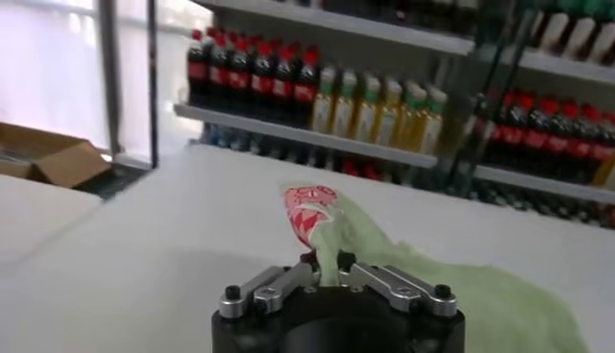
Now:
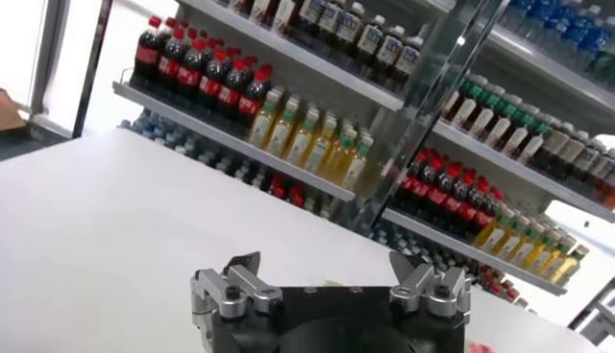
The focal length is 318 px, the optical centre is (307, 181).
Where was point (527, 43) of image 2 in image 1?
out of view
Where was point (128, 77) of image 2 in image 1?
[184, 96]
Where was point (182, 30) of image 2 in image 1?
[222, 36]
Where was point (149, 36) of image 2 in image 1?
[195, 51]
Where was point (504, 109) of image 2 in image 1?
[609, 12]
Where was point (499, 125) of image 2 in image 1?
[604, 34]
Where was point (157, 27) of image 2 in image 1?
[199, 40]
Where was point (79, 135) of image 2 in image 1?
[157, 165]
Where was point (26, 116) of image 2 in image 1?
[109, 158]
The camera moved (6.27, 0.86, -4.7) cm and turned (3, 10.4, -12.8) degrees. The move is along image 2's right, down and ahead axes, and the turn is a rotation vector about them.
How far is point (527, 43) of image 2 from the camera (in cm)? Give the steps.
Same point in image 1: out of view, so can't triangulate
Depth: about 104.6 cm
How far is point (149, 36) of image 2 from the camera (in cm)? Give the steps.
Same point in image 1: (195, 51)
Lens distortion: small
Without the rotation = (195, 51) rotated by (-3, -10.4, 12.8) degrees = (162, 32)
Shift in x = 162 - 149 = 13 px
Pixels from centre = 162 - 307 = -145 px
Depth = (focal length * move right - pixels from centre * move ahead) / shift = (318 * 6.27 - (-145) * (-4.7)) / 13 = (1993.86 - 681.5) / 13 = 1312.36 / 13 = 101.0 cm
